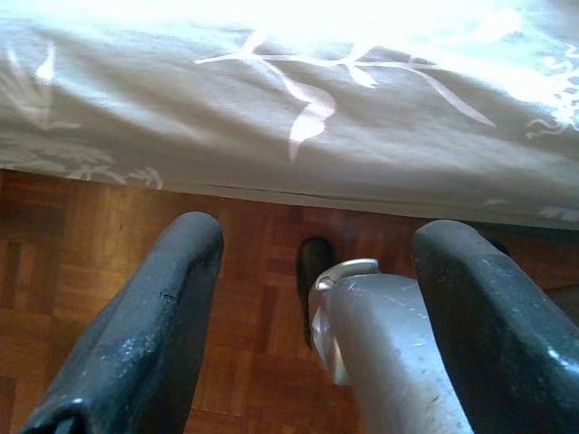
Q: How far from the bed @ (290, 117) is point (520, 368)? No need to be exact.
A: 17 centimeters
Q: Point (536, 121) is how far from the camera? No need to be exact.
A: 23 centimeters
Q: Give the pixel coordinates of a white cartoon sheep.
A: This image doesn't seem to have a white cartoon sheep in it.
